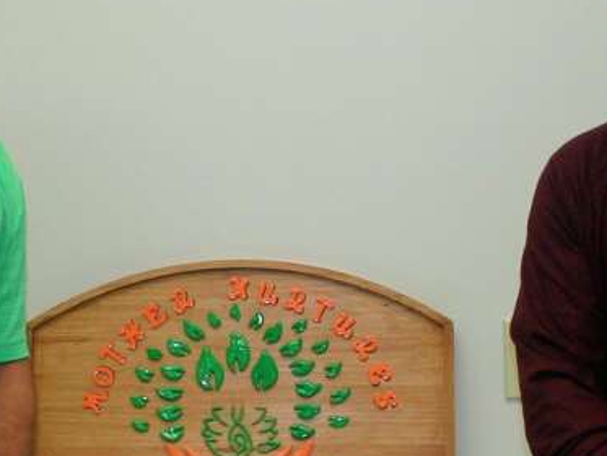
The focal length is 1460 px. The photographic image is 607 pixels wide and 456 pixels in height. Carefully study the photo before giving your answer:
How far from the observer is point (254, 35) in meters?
2.31

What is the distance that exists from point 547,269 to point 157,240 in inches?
33.9

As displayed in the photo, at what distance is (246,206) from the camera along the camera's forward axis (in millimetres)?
2334

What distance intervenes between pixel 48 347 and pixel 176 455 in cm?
26

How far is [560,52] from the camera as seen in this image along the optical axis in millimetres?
2306

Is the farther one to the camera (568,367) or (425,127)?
(425,127)

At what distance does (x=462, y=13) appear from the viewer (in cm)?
230

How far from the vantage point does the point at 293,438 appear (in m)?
2.25

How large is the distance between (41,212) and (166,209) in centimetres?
20

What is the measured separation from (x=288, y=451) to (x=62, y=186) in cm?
56

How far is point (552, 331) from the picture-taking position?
5.36 ft

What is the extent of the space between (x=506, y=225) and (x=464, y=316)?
0.16 metres

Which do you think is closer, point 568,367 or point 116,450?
point 568,367

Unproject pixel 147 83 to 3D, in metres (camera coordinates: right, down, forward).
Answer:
(-0.25, -0.23, 2.32)

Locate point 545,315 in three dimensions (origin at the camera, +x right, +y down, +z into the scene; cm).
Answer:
(27, 10, 164)

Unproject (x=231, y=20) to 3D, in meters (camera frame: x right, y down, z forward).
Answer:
(-0.11, -0.33, 2.32)

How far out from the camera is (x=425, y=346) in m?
2.26

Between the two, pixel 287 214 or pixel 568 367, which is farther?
pixel 287 214

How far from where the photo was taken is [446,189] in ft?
7.62

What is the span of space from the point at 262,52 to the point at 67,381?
0.60 m

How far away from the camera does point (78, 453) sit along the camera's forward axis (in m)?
2.26
